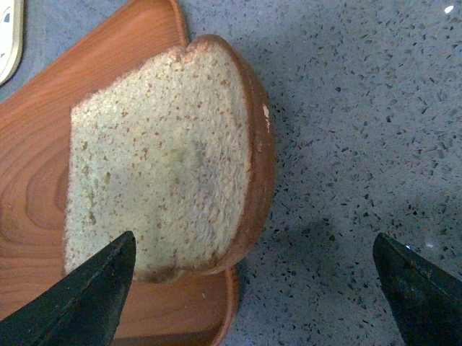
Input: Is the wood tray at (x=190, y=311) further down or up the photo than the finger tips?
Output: Down.
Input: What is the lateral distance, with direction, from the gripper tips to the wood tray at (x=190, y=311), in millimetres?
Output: Left: 29 millimetres.
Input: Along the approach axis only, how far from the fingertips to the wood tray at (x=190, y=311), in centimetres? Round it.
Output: About 2 centimetres.
